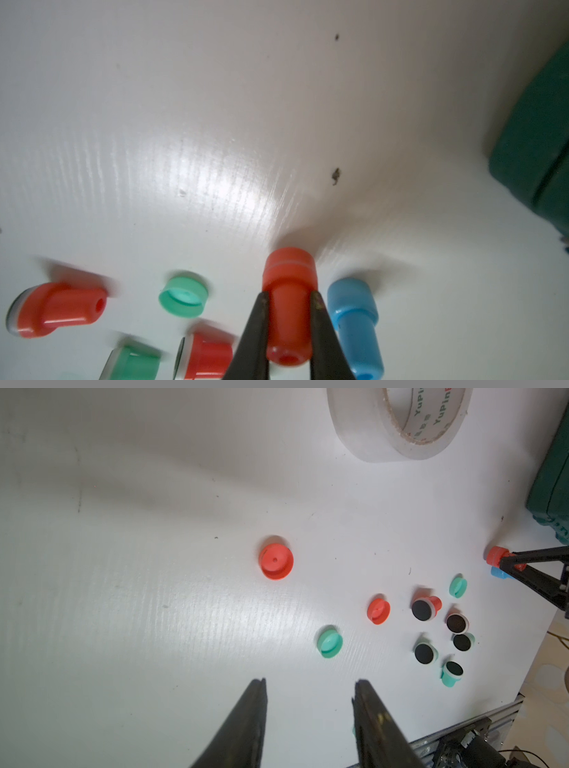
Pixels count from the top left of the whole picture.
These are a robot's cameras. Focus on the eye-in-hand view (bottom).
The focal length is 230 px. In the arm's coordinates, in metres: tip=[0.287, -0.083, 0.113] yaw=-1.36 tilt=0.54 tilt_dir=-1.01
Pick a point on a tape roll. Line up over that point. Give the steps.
Tape roll: pixel (371, 438)
Spot straight below the gripper: (247, 597)
Error right in the image ≈ 0.083 m
Error up in the image ≈ 0.106 m
Image right, in the arm's axes = (cos(yaw), sin(yaw)) = (cos(-1.36), sin(-1.36)) = (0.209, -0.978)
Image up, in the arm's axes = (-sin(yaw), cos(yaw)) = (0.978, 0.209)
Move = error right × image right + error up × image up = 0.083 × (0.209, -0.978) + 0.106 × (0.978, 0.209) = (0.121, -0.059) m
Target = tip + move = (0.287, -0.083) + (0.121, -0.059) = (0.408, -0.142) m
Length of the move = √(0.121² + (-0.059)²) = 0.135 m
Already lined up (within 0.02 m)? 0.135 ≥ 0.02, so no
